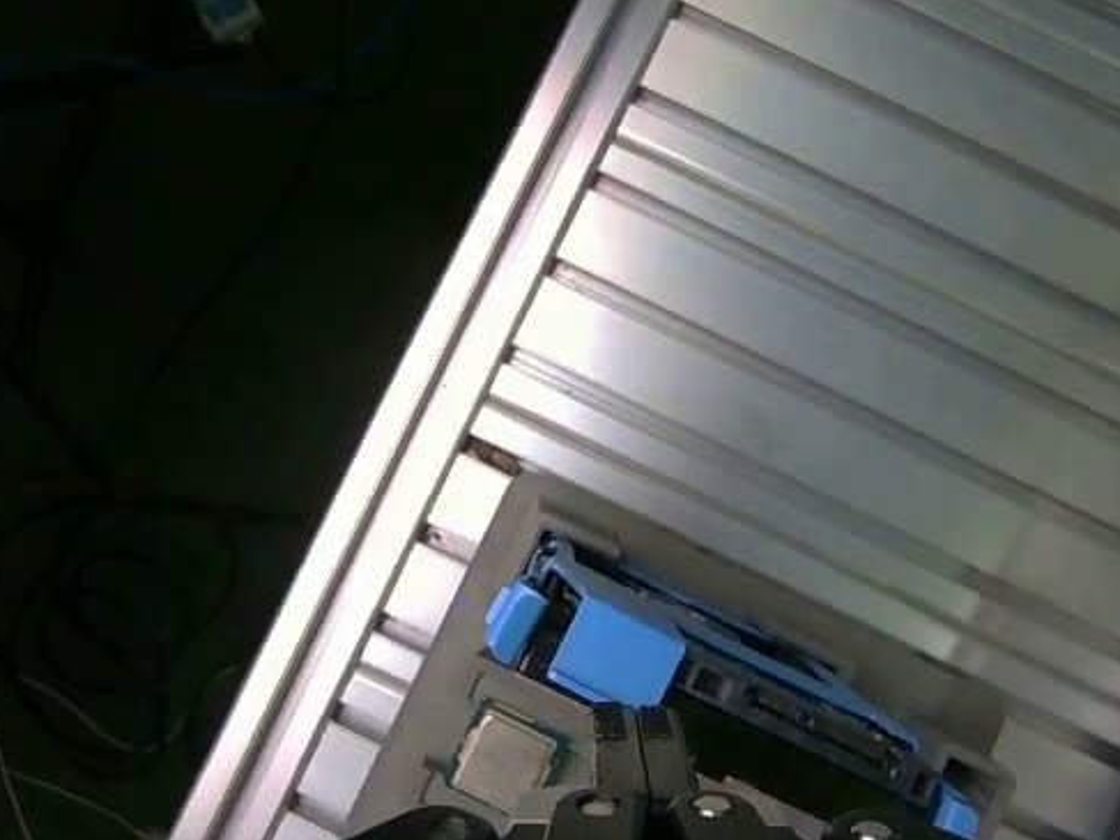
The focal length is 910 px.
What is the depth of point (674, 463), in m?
0.364
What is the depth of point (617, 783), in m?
0.132
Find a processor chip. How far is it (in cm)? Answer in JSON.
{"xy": [509, 753], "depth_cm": 34.0}
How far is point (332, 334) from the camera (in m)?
1.178
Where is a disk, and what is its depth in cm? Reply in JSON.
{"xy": [762, 675], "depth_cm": 22.8}
